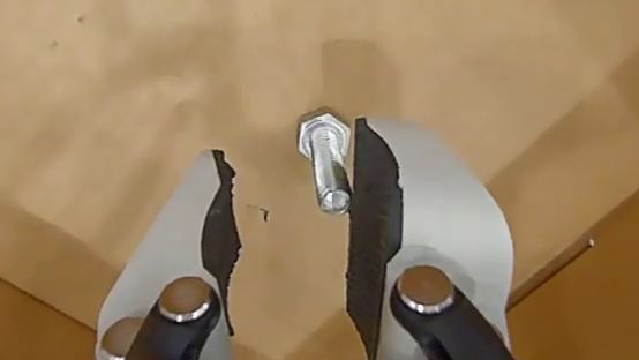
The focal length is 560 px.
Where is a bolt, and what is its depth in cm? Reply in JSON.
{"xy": [326, 167], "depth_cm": 14.0}
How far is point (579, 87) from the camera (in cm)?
15.3
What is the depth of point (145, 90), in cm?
14.7
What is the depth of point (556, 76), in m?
0.151
